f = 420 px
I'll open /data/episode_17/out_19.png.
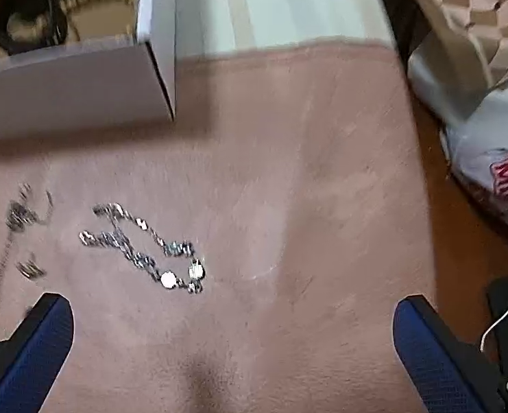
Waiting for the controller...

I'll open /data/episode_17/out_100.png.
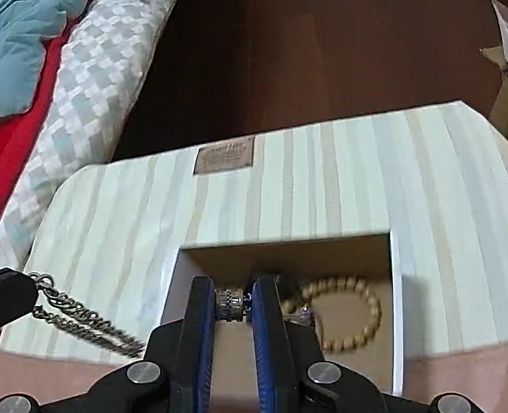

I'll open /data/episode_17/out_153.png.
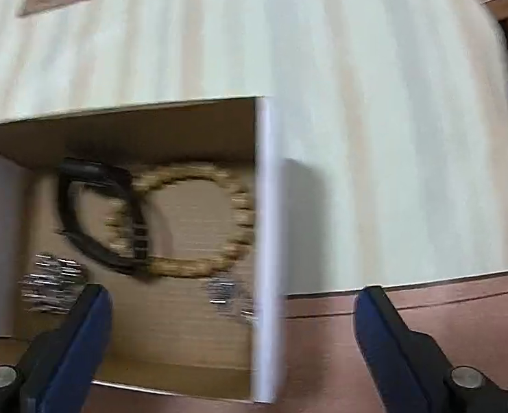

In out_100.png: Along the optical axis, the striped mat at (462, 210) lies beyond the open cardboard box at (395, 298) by 9.2 centimeters.
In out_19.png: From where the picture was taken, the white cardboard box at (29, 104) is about 19.6 centimeters away.
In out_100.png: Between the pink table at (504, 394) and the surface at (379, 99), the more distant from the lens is the surface at (379, 99).
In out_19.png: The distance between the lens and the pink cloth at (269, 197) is 21.7 centimeters.
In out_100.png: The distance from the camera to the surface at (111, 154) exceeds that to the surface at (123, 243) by 23.4 centimeters.
